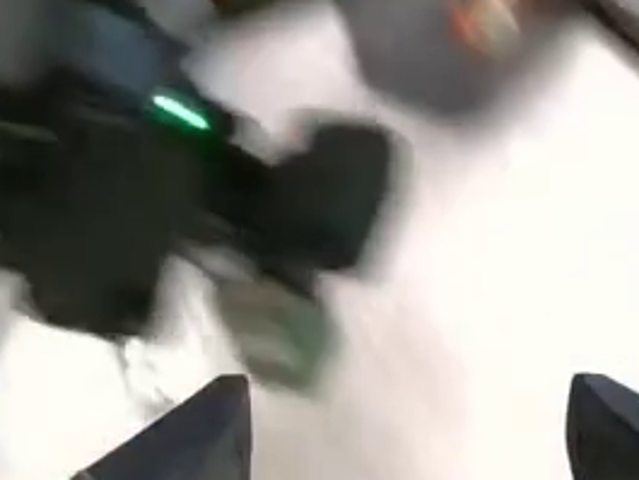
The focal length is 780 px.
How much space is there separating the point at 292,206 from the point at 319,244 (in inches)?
0.87

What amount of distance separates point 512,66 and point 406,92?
3.21 inches

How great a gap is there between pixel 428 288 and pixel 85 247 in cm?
31.4

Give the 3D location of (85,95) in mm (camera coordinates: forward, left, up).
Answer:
(201, 58, 36)

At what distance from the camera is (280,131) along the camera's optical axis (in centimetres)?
62.4

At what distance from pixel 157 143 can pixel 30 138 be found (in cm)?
3.1

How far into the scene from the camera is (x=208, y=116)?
30.0cm

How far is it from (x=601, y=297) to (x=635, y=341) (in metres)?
0.036

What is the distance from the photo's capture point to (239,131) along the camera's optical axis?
1.059 feet

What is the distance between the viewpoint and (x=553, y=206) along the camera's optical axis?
21.09 inches

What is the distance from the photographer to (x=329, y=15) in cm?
71.8

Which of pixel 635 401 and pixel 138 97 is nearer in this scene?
pixel 635 401

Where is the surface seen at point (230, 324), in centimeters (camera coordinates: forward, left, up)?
(38.7, 4.3, -4.2)

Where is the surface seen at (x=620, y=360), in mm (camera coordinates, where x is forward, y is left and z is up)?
(452, -178, -71)

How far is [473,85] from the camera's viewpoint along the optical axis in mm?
555

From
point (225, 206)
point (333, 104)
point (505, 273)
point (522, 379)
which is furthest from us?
point (333, 104)

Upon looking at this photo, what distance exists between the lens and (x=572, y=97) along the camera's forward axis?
1.981 ft

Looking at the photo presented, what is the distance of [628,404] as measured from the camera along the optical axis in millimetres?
93

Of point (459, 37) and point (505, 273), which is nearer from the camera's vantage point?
point (505, 273)

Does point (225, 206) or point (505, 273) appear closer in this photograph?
point (225, 206)

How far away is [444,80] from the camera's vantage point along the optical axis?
56.2cm

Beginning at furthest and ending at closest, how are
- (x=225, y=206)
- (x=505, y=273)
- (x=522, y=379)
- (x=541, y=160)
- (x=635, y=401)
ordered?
(x=541, y=160)
(x=505, y=273)
(x=522, y=379)
(x=225, y=206)
(x=635, y=401)

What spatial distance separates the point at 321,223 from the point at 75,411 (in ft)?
0.880
